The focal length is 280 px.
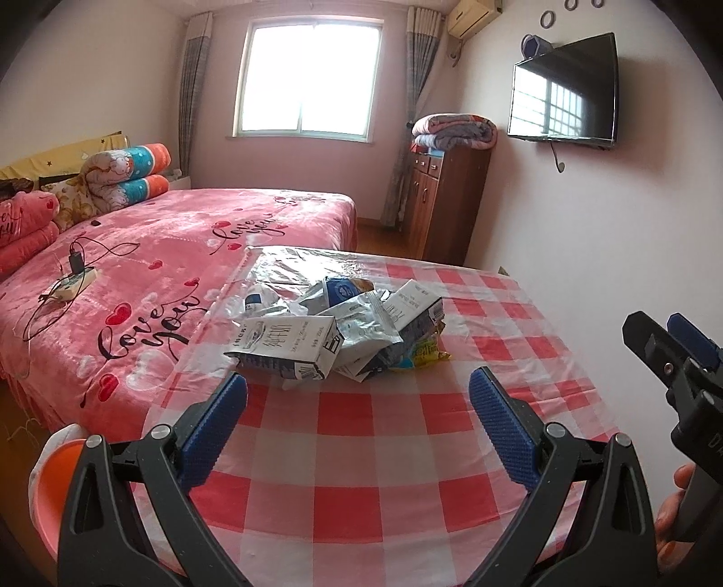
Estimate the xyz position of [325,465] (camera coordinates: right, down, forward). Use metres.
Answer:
(-0.030, 0.156, 0.218)

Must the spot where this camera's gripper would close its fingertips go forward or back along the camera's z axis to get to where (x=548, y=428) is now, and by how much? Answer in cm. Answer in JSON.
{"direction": "back", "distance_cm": 6.9}

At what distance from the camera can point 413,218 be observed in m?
2.142

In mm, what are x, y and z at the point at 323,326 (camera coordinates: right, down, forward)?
(-33, 30, 266)

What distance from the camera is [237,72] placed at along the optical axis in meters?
1.964

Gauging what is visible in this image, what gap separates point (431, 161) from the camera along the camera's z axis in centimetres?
170.5

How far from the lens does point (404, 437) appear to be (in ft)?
0.833

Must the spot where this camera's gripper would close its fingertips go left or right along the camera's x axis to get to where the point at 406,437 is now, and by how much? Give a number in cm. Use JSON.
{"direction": "right", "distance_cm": 5.0}

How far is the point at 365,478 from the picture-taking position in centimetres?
21.1

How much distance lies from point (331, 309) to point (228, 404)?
25.4 cm

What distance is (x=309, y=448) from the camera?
23.2 cm

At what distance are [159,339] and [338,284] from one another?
0.383 metres

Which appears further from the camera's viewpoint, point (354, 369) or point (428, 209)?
point (428, 209)

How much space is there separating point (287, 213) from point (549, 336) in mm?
1123

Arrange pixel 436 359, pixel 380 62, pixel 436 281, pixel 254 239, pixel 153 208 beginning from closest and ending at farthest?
pixel 436 359
pixel 436 281
pixel 254 239
pixel 153 208
pixel 380 62

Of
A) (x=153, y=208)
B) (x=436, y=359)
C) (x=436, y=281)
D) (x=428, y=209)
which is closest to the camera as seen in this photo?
(x=436, y=359)

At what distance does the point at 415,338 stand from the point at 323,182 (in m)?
2.609

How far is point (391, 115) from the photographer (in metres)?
2.256

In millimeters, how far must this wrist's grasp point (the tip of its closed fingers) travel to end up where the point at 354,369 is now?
171

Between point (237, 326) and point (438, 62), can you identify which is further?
point (438, 62)

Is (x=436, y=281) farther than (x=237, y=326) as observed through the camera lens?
Yes

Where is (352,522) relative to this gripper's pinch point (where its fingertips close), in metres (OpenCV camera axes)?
(-0.004, 0.154, 0.042)

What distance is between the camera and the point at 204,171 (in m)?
2.471

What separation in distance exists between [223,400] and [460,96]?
2732 millimetres

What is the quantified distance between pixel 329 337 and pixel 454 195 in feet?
5.278

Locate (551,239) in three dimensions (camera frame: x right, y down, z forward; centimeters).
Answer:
(79.0, -22.3, 90.9)

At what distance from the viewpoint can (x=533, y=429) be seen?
0.065 m
